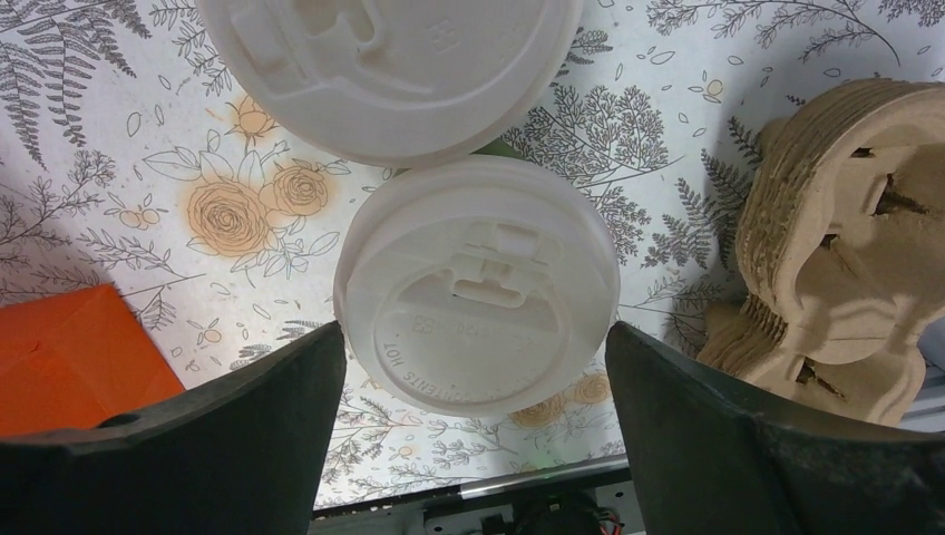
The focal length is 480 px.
How much left-right adjustment before the fingers are lined up with the brown pulp cup carrier at (855, 323)? Tell me briefly. About 17.5 centimeters to the right, I think.
I need to line up with the round white plastic lid at (398, 80). How far sideways? Tell me briefly. Best guess: 1.8 centimeters to the left.
Distance the end effector must still advance to draw level with the brown pulp cup carrier at (855, 323)? Tell me briefly. About 4.1 centimeters.
What is the remaining forward travel for the fingers to reach the round white plastic lid at (398, 80)? Tell me briefly. 2.5 centimeters along the approach axis.
